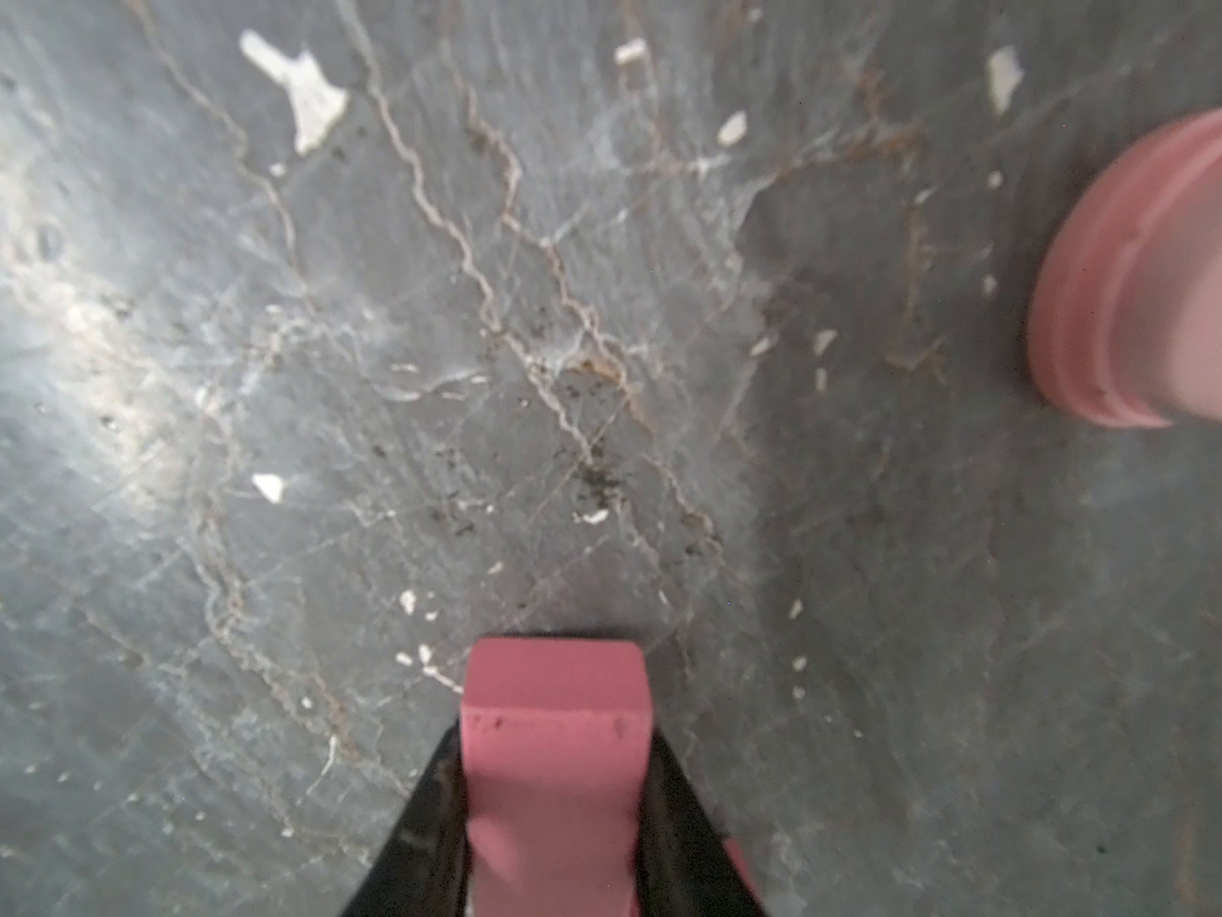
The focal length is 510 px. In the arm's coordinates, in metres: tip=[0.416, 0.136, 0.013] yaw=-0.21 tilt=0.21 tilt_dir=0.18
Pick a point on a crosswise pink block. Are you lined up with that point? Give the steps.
Crosswise pink block: pixel (577, 826)
Going straight down, the gripper lands at: (560, 752)
Gap right in the image ≈ 0.000 m
Gap up in the image ≈ -0.002 m
Image right, in the arm's axes = (cos(yaw), sin(yaw)) = (cos(-0.21), sin(-0.21)) = (0.978, -0.208)
Image up, in the arm's axes = (-sin(yaw), cos(yaw)) = (0.208, 0.978)
Move = gap right × image right + gap up × image up = 0.000 × (0.978, -0.208) + (-0.002) × (0.208, 0.978) = (0.000, -0.002) m
Goal = tip + move = (0.416, 0.136) + (0.000, -0.002) = (0.416, 0.134) m
Length of the move = √(0.000² + (-0.002)²) = 0.002 m
Lined up (within 0.02 m)? 0.002 < 0.02, so yes
